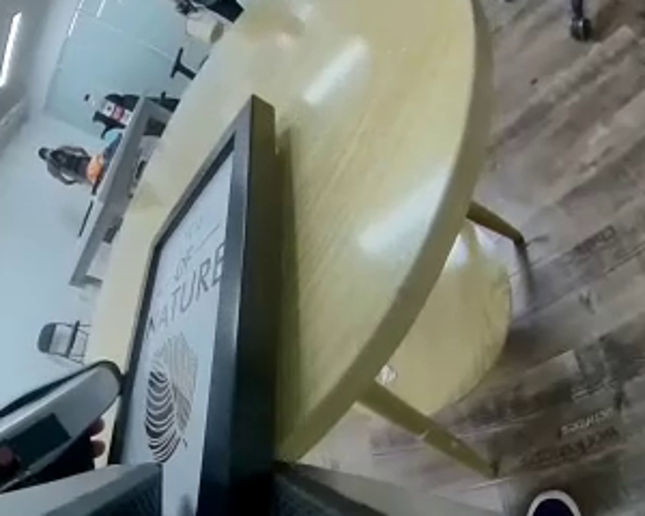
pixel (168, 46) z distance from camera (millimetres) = 4736
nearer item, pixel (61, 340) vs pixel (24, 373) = pixel (24, 373)
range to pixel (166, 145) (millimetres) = 464
